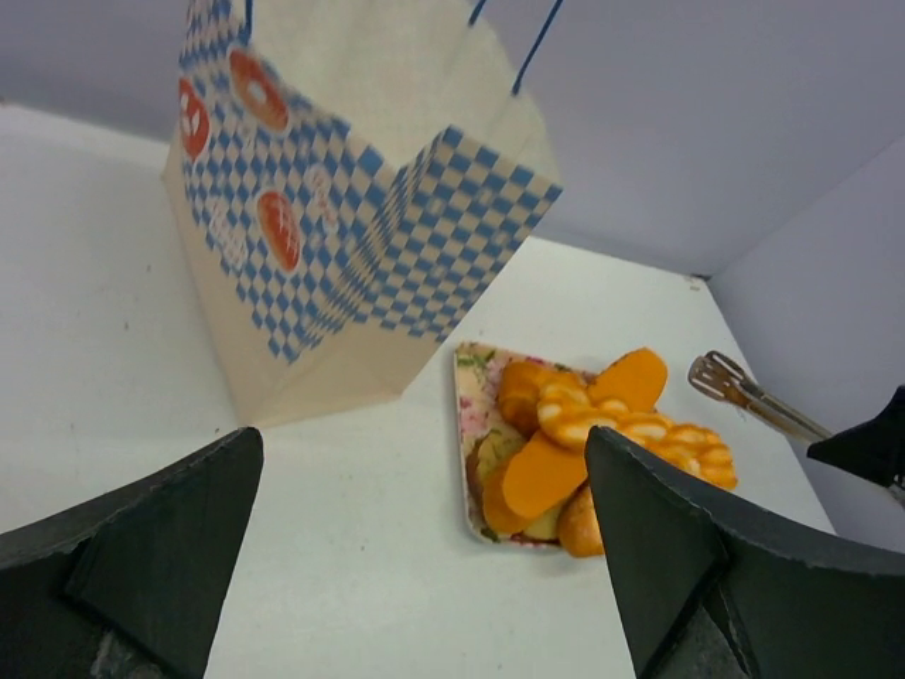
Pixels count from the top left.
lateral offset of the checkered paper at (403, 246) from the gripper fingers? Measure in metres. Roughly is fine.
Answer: 0.03 metres left
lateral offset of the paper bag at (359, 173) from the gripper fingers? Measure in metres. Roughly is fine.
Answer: 0.04 metres left
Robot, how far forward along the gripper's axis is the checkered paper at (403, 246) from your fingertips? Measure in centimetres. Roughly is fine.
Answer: Roughly 20 centimetres
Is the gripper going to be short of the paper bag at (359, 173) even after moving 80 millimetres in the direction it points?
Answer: Yes
